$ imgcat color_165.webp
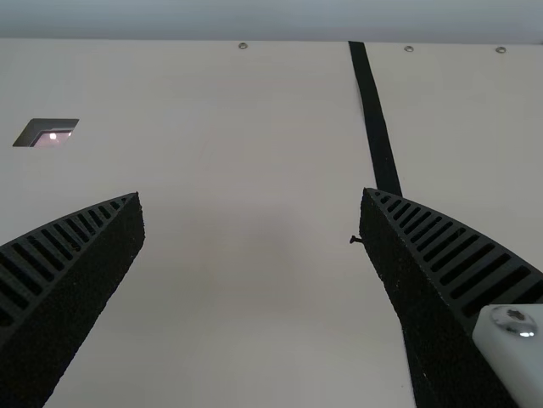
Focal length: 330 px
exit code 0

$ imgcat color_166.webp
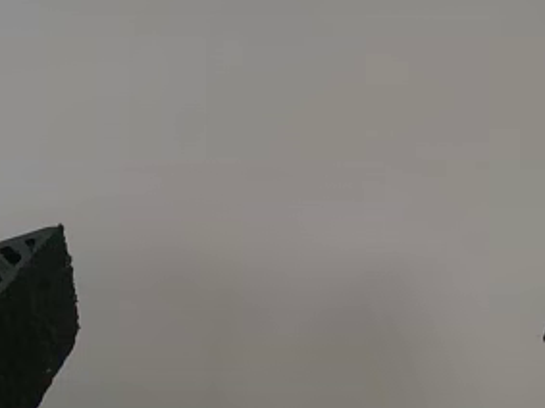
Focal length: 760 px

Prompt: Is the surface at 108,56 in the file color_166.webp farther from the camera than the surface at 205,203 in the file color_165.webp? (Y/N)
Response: Y.

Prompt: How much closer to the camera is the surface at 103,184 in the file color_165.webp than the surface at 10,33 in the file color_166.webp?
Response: 10.8 centimeters.

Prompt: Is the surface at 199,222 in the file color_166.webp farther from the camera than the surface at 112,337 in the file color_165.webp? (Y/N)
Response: Y.

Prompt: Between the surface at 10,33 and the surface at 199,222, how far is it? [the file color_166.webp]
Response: 19.1 centimeters.

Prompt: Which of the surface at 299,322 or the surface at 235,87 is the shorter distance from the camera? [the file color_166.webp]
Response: The surface at 299,322.

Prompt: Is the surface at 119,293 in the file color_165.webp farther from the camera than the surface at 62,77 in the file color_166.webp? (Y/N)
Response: N.

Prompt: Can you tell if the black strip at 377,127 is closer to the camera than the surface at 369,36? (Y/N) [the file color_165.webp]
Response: Y.

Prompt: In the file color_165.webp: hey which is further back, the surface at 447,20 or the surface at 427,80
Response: The surface at 447,20.

